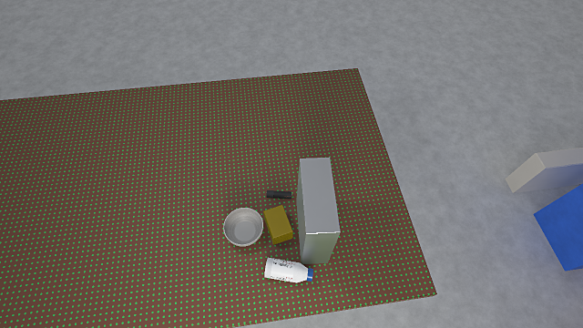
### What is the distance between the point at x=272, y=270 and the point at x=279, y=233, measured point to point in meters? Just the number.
0.089

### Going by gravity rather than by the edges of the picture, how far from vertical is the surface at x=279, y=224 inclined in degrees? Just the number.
90

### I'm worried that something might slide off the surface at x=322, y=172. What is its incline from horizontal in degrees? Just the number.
0

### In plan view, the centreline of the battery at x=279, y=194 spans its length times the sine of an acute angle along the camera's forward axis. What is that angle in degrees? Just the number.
3

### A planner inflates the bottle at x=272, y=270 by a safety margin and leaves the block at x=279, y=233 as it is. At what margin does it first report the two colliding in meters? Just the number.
0.041

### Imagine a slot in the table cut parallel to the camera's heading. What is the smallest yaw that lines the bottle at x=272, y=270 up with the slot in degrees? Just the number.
83

